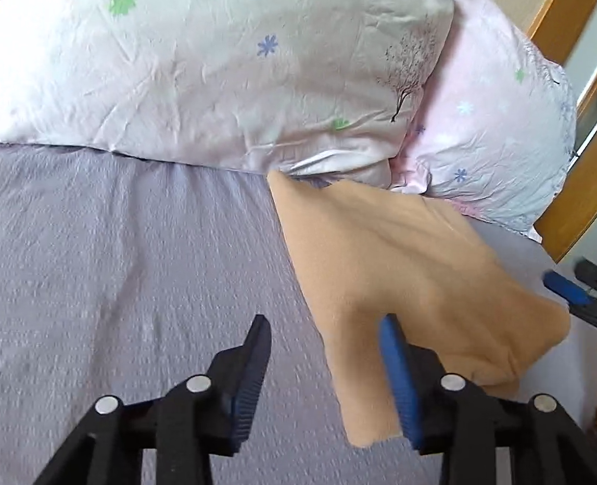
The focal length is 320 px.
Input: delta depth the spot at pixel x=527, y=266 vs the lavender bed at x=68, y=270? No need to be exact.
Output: Around 32 cm.
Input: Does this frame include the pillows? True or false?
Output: True.
